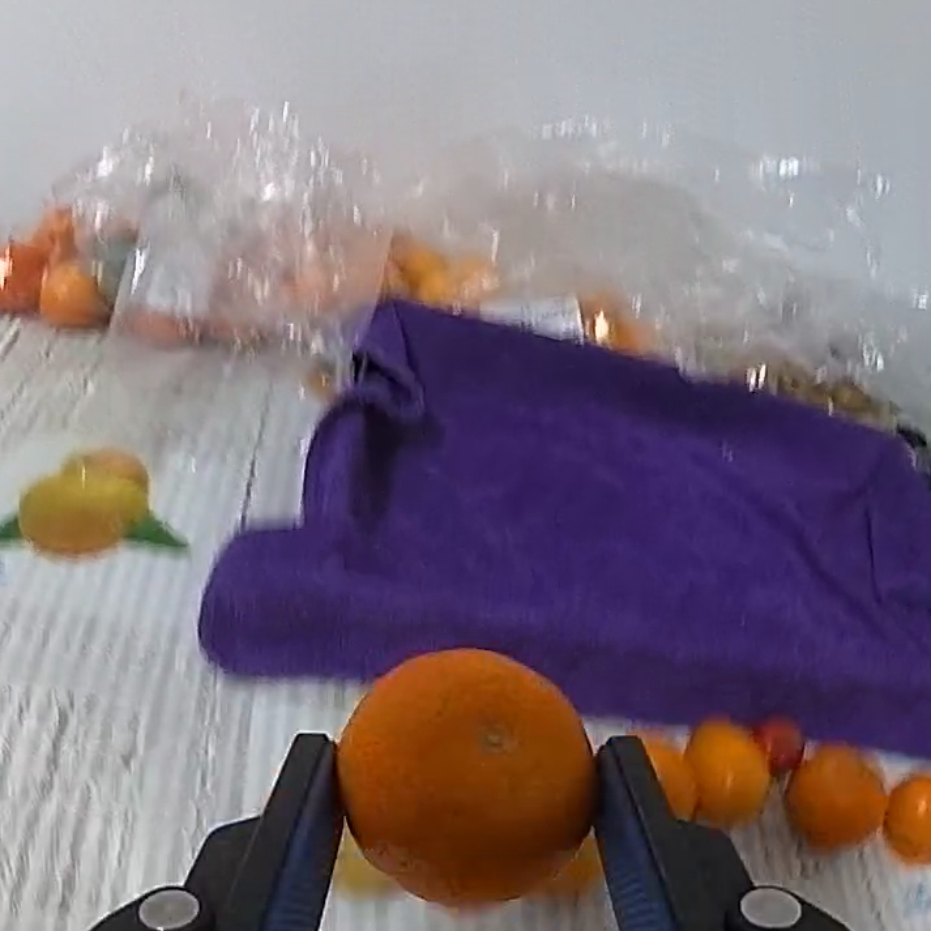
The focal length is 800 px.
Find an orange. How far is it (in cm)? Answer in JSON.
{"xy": [461, 757], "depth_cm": 10.7}
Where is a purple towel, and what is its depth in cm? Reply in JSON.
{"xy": [678, 546], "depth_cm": 37.2}
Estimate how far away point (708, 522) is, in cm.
39.1
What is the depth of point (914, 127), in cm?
44.3
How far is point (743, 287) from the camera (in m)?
0.464
